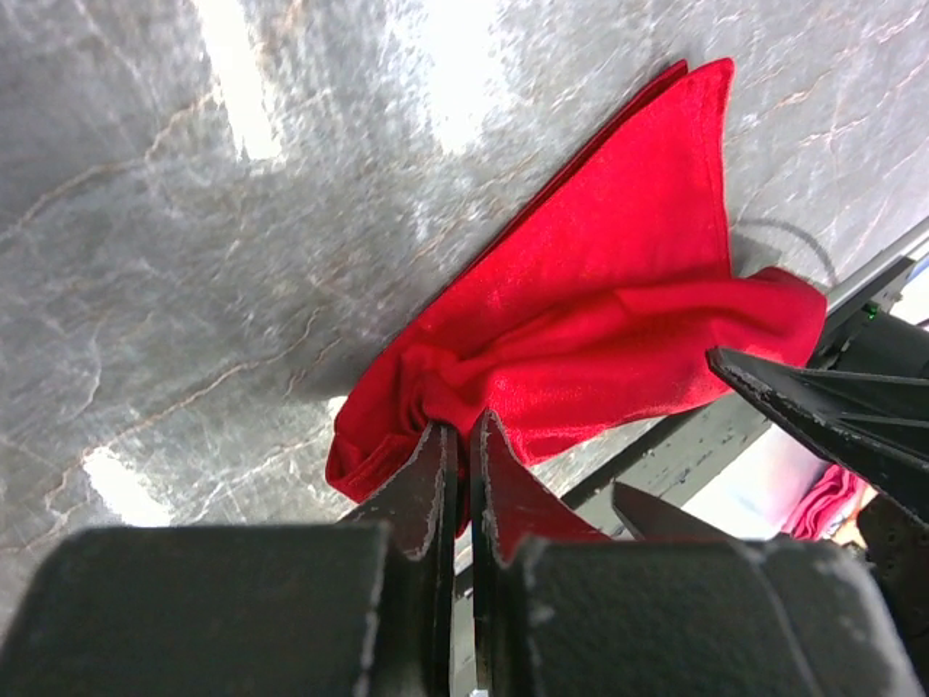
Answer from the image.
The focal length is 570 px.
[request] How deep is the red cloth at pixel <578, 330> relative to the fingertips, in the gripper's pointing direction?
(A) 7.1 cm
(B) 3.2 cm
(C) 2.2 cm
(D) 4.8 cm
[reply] D
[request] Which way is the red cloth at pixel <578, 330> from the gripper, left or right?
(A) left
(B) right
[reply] B
